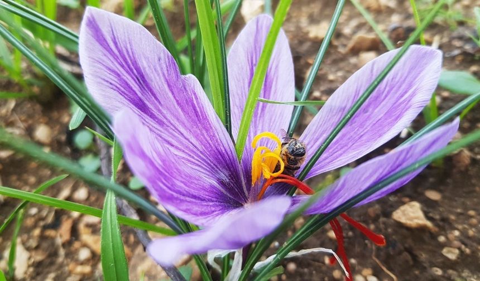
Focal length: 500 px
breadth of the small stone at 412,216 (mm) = 7
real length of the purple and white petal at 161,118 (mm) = 44
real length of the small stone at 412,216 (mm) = 11
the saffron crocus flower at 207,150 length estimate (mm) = 65
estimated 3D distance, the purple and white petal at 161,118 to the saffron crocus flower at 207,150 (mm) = 11
